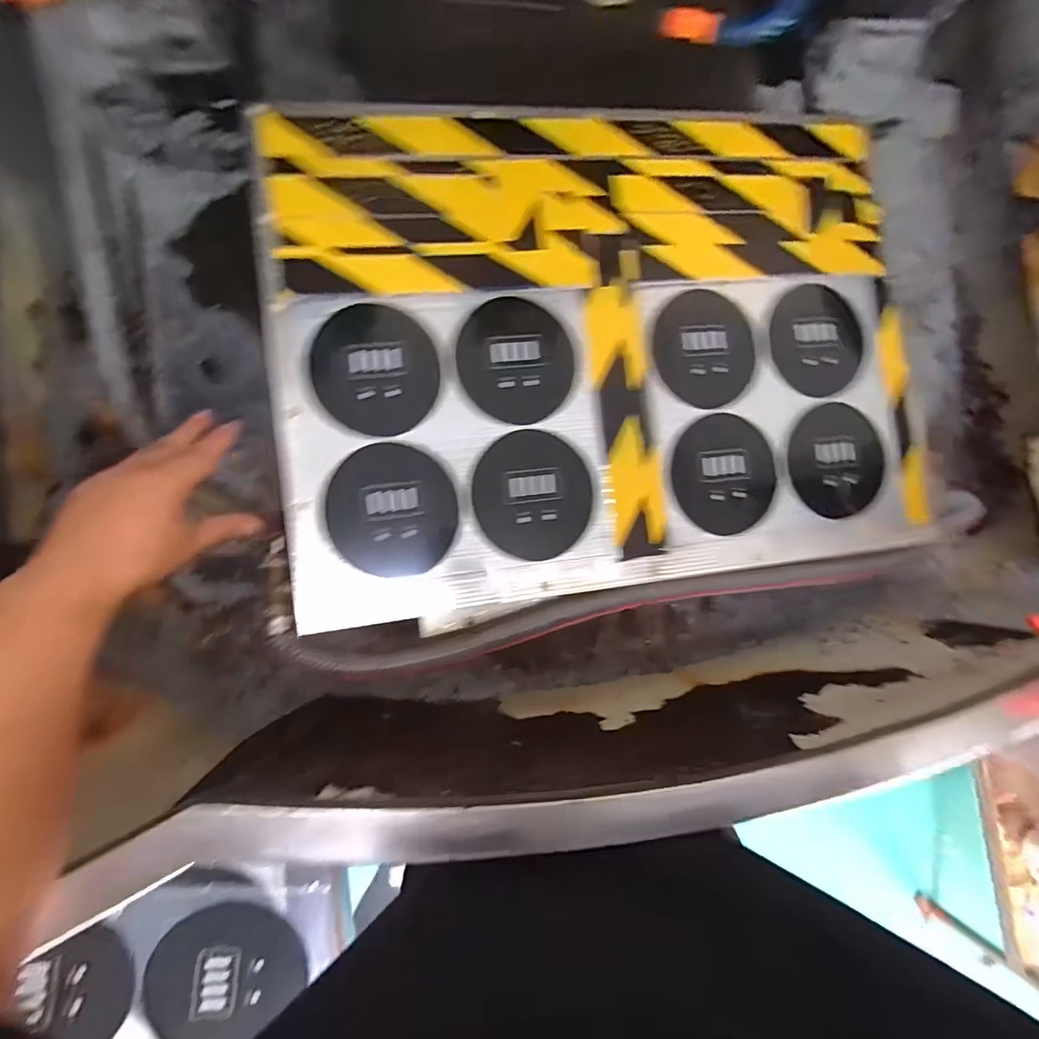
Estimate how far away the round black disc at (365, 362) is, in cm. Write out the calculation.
Opposite edges: (308, 370), (440, 370)
Physical span ≈ 12.6 cm
Span in pixels = 440 - 308 = 132 px
Focal length ≈ 490 px
Depth = focal length · physical span / span in pixels = 490 · 12.6 / 132 = 46.8 cm
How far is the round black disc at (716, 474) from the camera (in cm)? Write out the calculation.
Opposite edges: (723, 413), (722, 536)
Physical span ≈ 12.9 cm
Span in pixels = √((723 - 722)² + (536 - 413)²) = 123 px
Depth = focal length · physical span / span in pixels = 490 · 12.9 / 123 = 51.4 cm
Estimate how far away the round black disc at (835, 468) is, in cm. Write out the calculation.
Opposite edges: (834, 402), (834, 520)
Physical span ≈ 12.9 cm
Span in pixels = 520 - 402 = 118 px
Depth = focal length · physical span / span in pixels = 490 · 12.9 / 118 = 53.6 cm
